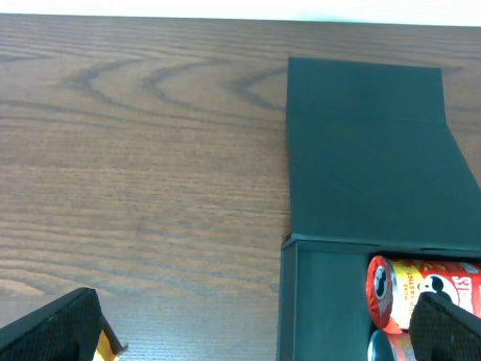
Along where the gripper points, the separation between its tips and the lid at (387,192) is 0.231 metres.
From the hand's current position, the can at (401,278) is to the right.
Along the gripper's pointing direction, the can at (401,278) lies ahead of the fingertips by 0.170 metres.
In the photo, the lid at (387,192) is found to the right of the gripper.
